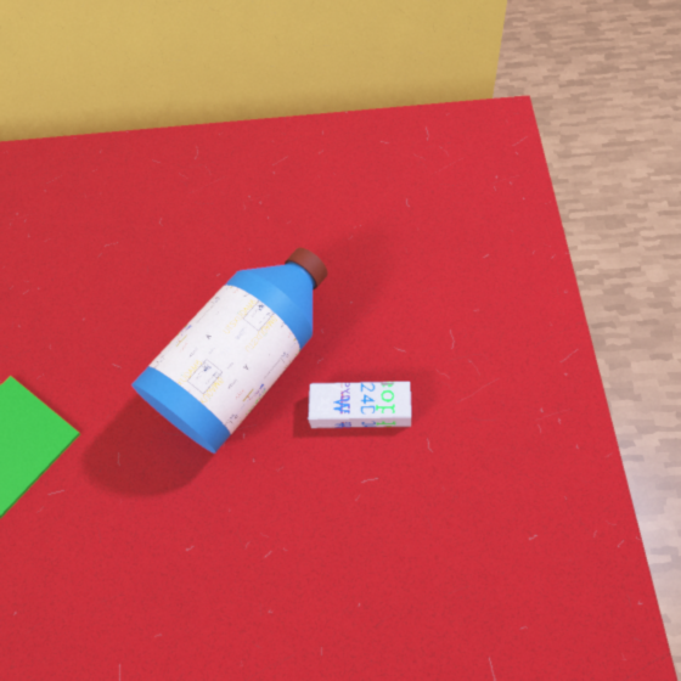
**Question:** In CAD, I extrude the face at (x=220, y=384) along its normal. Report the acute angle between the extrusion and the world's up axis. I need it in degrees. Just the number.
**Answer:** 42

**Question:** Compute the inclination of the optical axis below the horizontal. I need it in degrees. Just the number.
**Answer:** 60

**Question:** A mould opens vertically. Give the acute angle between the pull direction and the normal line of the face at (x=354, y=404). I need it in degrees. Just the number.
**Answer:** 0

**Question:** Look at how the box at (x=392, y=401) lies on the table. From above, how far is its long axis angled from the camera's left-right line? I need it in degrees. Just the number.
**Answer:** 1

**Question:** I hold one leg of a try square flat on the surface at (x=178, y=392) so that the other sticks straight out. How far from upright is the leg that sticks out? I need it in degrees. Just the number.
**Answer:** 15

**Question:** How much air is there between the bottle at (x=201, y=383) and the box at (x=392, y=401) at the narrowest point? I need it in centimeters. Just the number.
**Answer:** 2.0

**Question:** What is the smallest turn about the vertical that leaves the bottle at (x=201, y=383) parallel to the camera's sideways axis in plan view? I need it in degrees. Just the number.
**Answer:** 54

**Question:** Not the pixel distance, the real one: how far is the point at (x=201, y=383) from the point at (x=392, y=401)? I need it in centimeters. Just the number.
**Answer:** 12.5

